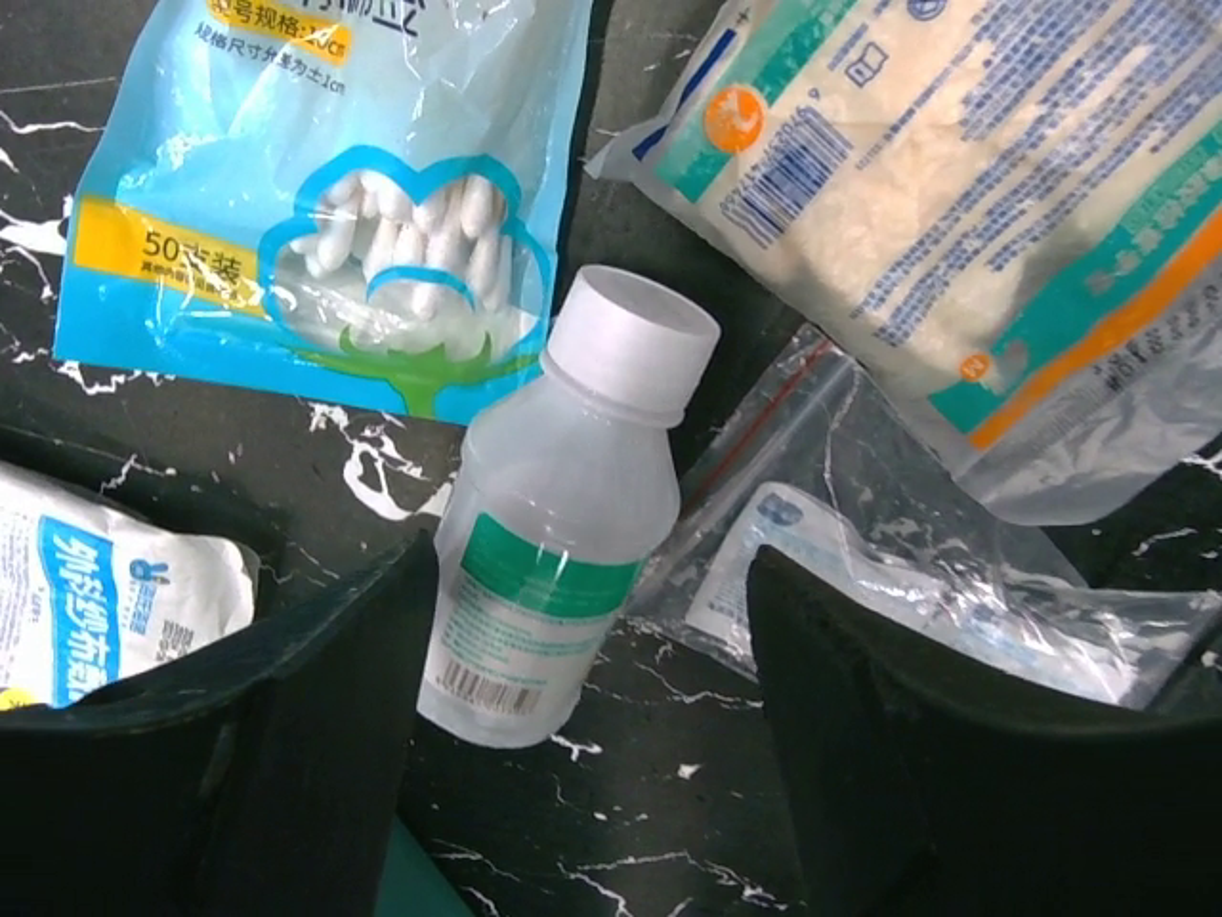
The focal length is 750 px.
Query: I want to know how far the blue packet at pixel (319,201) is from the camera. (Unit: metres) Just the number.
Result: 0.131
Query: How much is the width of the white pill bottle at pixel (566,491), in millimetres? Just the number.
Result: 40
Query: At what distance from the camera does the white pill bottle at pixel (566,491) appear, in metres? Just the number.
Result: 0.134
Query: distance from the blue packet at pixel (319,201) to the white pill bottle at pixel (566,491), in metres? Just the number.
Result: 0.067
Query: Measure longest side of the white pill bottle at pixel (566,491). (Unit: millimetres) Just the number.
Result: 102
